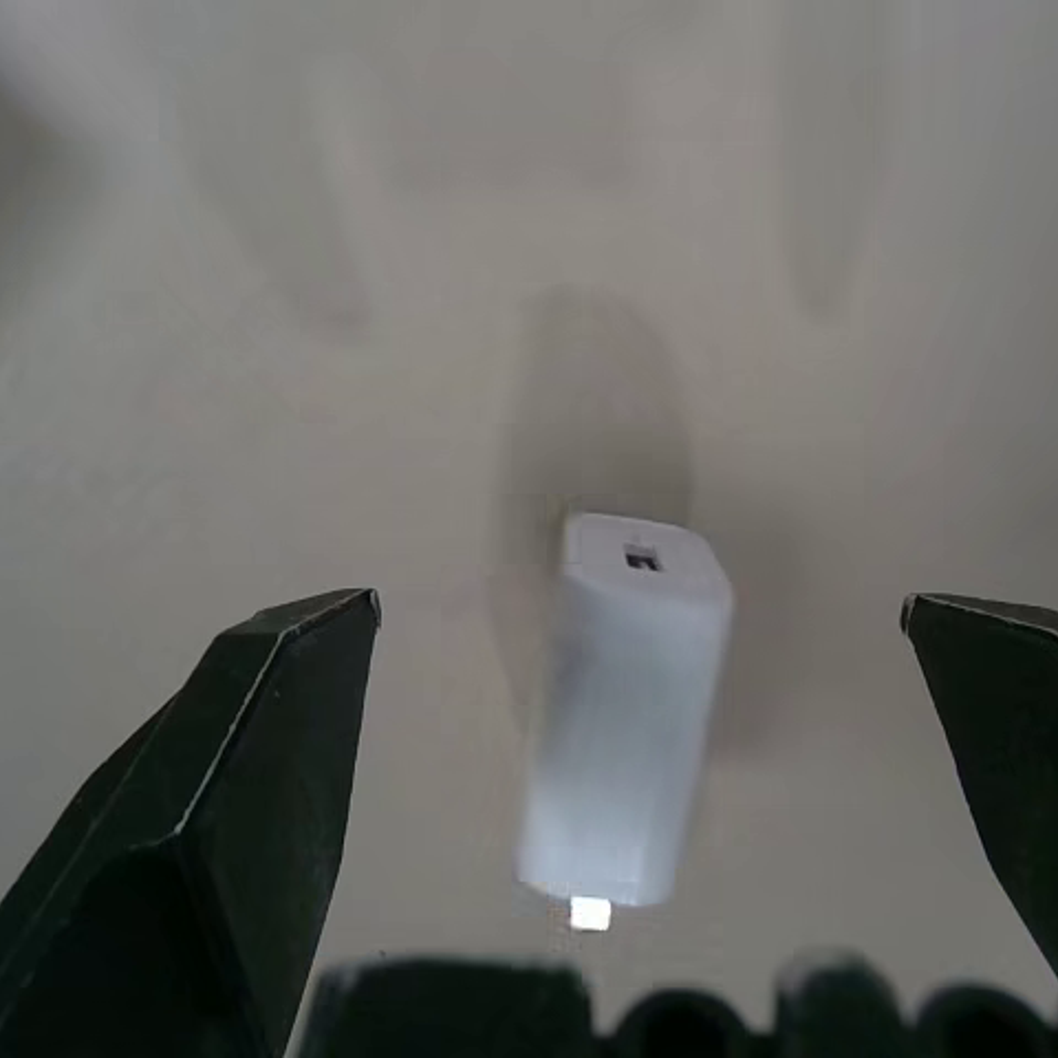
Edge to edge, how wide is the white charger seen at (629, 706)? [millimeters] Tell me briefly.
For the white charger seen at (629, 706), the width is 23 millimeters.

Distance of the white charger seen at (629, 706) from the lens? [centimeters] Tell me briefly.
Looking through the camera, the white charger seen at (629, 706) is about 11.7 centimeters away.

